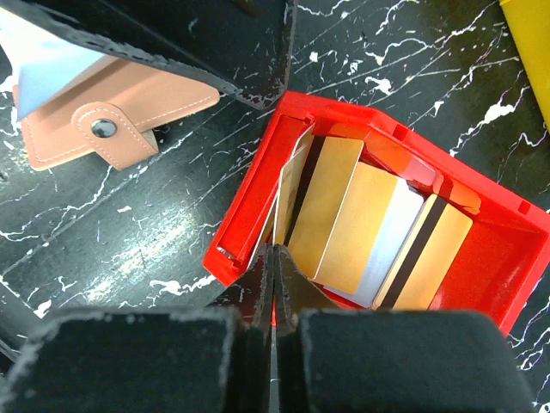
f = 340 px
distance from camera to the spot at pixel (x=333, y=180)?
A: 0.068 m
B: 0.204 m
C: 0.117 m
B
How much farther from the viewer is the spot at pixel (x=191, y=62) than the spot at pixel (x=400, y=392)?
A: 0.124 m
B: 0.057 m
B
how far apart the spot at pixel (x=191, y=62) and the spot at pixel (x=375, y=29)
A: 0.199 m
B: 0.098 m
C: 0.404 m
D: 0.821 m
A
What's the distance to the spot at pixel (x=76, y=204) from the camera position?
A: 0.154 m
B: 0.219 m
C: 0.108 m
B
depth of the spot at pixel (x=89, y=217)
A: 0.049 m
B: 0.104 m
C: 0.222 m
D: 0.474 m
C
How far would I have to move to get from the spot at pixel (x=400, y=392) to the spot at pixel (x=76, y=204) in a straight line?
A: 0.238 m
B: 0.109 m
A
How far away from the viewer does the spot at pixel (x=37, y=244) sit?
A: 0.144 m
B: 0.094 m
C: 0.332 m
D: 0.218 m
D
